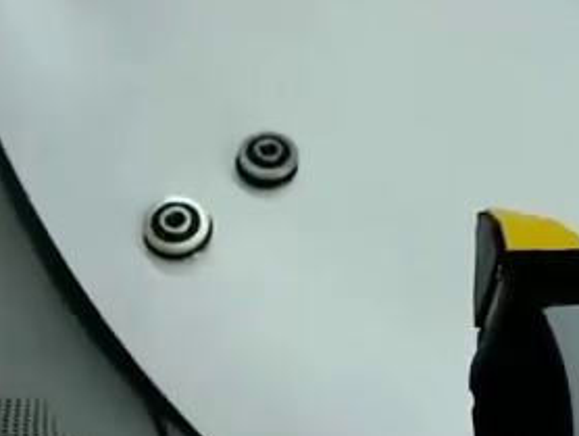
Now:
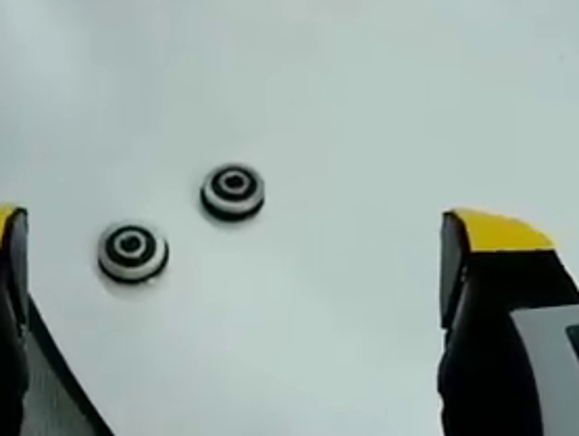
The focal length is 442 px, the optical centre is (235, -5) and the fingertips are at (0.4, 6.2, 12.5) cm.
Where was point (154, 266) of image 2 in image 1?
[198, 240]
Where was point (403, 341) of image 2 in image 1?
[437, 308]
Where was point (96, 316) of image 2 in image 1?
[147, 294]
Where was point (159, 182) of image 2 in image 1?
[194, 156]
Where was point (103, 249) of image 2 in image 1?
[148, 226]
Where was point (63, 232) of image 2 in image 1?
[109, 213]
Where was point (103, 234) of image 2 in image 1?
[147, 212]
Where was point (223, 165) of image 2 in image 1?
[256, 134]
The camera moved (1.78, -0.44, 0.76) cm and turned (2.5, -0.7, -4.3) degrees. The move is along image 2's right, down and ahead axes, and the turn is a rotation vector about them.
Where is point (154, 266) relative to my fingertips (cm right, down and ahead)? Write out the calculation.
In image 1: (198, 240)
Lens distortion: too large to triangulate
Depth ~ 21.8 cm
Right of the camera ~ -4.7 cm
Down from the camera ~ 15.7 cm
From the fingertips = (right, down, depth) - fingertips = (-4.7, 15.7, 21.8) - (0.4, 6.2, 12.5) = (-5.1, 9.5, 9.3) cm
Between the fingers? no
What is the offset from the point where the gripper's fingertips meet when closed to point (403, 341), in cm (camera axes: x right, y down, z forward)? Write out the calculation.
In image 1: (437, 308)
Lens distortion: too large to triangulate
Depth ~ 18.5 cm
Right of the camera ~ 9.8 cm
Down from the camera ~ 20.1 cm
From the fingertips = (right, down, depth) - fingertips = (9.8, 20.1, 18.5) - (0.4, 6.2, 12.5) = (9.4, 13.9, 6.0) cm
Between the fingers? no
